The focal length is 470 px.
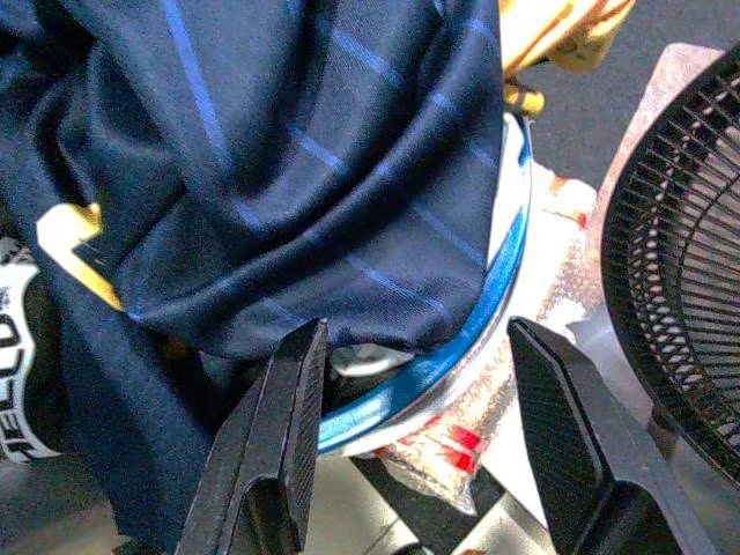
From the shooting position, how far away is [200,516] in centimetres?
6.5

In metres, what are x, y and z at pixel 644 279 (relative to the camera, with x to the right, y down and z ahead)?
(0.164, 0.003, 0.280)

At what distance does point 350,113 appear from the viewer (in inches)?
4.33

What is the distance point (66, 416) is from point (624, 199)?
0.293 metres

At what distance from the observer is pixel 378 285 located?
0.133m

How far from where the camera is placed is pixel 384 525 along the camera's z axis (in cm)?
61.9

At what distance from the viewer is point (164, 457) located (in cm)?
14.9

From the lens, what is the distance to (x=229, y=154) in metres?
0.103

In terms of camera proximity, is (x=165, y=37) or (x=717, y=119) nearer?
(x=165, y=37)

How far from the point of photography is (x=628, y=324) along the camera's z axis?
0.290 m

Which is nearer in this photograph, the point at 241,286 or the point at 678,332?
the point at 241,286

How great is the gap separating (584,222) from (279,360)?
50.5cm

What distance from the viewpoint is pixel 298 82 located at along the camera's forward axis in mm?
110

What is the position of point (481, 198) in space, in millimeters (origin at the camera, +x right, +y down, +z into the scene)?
(32, -22, 134)

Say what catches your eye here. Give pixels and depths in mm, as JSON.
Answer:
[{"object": "navy hem", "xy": [347, 266], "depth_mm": 132}]

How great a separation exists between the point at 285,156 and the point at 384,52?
0.110 feet

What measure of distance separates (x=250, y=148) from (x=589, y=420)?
0.283 ft

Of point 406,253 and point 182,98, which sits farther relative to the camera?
point 406,253
